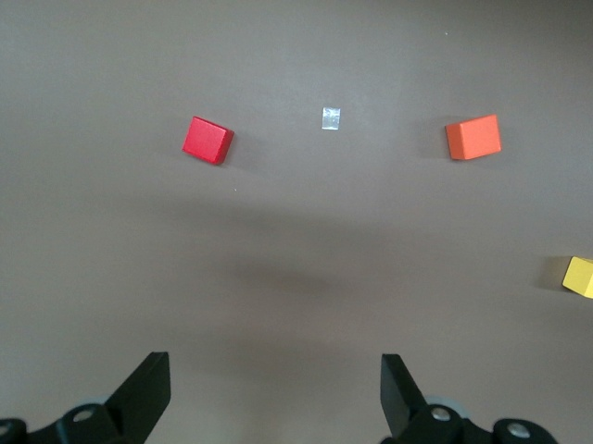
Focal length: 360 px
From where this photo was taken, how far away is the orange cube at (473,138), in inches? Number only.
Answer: 18.4
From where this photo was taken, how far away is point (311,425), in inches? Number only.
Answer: 24.4
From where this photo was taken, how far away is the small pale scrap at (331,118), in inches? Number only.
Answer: 20.1
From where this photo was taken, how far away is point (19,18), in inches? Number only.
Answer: 19.0
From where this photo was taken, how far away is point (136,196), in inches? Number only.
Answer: 21.1
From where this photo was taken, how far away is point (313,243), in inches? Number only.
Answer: 21.7
